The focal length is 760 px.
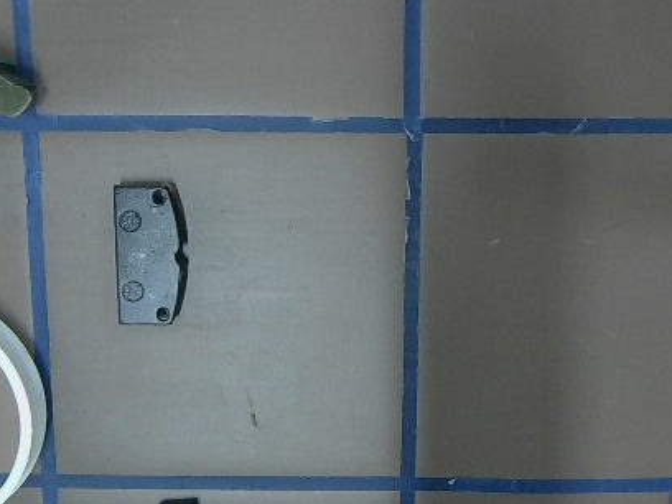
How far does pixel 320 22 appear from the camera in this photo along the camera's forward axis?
46.3cm

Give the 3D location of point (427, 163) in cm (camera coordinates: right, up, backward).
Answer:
(5.8, 5.5, -47.5)

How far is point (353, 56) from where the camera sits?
46.6cm

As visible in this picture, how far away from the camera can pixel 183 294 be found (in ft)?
1.63

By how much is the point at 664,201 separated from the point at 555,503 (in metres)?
0.21

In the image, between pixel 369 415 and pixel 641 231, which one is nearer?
pixel 641 231

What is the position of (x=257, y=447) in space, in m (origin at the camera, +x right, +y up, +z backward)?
(-0.052, -0.130, -0.515)

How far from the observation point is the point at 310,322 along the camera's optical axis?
19.59 inches

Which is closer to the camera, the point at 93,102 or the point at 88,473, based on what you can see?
the point at 93,102

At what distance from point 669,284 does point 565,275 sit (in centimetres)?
6.7

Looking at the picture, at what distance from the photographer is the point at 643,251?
0.48 m

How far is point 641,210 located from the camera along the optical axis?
0.47m

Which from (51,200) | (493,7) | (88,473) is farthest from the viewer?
(88,473)

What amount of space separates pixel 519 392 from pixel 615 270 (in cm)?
10.1

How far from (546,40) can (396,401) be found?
0.817 ft

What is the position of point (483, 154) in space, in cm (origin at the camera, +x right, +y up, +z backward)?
(9.2, 6.1, -47.2)

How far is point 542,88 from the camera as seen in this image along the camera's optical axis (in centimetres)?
46.3

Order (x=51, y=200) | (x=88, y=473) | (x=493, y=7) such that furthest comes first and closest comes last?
(x=88, y=473) → (x=51, y=200) → (x=493, y=7)

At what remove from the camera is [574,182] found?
472 mm

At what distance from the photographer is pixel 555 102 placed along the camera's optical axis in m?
0.46

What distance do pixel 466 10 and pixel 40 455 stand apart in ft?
1.32

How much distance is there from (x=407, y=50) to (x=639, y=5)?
0.14 m

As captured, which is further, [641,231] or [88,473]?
[88,473]
